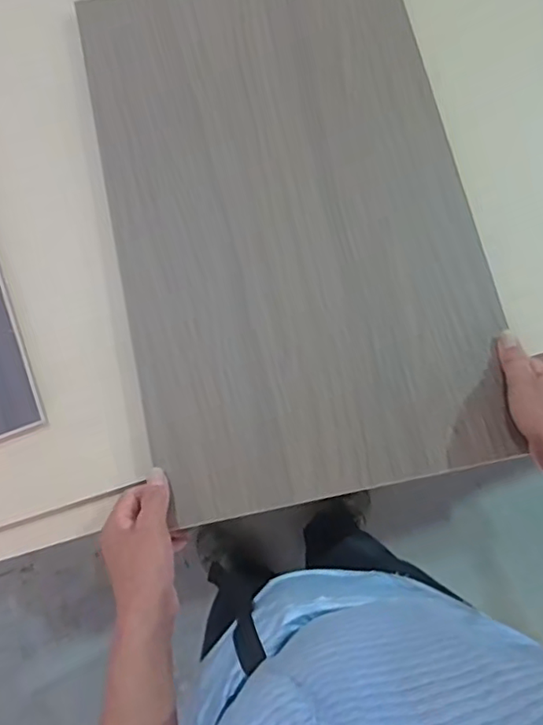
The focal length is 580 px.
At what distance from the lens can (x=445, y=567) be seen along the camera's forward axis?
162.2cm

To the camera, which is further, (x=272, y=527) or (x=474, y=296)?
(x=272, y=527)

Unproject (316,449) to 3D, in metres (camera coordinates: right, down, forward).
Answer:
(0.047, 0.092, 0.638)

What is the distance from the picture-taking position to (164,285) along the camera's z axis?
0.653m

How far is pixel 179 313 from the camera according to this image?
2.123 ft

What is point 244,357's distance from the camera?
64.7 centimetres

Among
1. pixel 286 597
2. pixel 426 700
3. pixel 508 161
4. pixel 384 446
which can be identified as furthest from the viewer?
pixel 508 161

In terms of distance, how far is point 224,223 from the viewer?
0.670 meters

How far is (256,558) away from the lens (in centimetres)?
140.3

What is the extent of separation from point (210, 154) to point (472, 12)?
119.4cm

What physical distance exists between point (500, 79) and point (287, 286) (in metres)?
1.215

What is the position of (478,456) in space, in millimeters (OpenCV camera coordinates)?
(218, 99, 644)

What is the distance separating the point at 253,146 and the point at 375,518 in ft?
4.087

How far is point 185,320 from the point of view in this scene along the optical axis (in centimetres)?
64.6

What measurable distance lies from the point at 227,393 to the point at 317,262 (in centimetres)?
18.2

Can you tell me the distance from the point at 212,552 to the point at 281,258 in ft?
3.299

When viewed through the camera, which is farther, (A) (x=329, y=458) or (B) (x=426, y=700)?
(A) (x=329, y=458)

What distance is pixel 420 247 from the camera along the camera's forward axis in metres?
0.679

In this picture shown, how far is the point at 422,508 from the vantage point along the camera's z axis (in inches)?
64.13

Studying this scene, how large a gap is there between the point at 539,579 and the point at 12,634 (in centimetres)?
130.1

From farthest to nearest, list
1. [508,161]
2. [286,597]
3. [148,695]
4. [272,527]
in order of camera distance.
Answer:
[508,161] > [272,527] > [286,597] > [148,695]

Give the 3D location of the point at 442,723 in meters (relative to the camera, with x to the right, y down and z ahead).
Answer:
(0.083, 0.176, 0.303)

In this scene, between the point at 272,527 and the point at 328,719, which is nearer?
the point at 328,719
